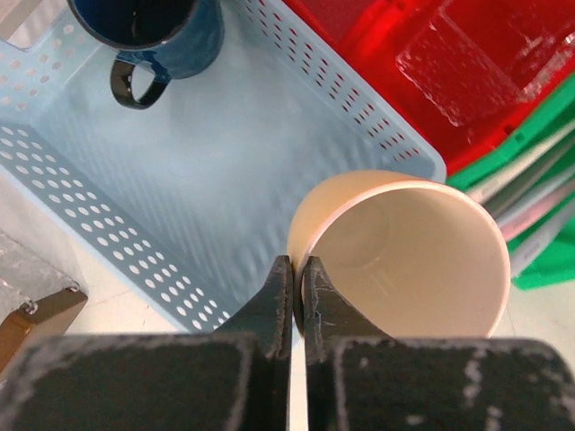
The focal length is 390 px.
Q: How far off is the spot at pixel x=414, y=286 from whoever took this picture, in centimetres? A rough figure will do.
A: Roughly 18cm
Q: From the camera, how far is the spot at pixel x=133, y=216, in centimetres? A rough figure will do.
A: Roughly 35cm
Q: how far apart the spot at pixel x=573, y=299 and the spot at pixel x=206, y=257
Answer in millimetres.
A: Roughly 341mm
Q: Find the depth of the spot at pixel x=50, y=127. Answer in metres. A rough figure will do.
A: Roughly 0.34m
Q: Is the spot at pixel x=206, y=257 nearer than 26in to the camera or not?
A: Yes
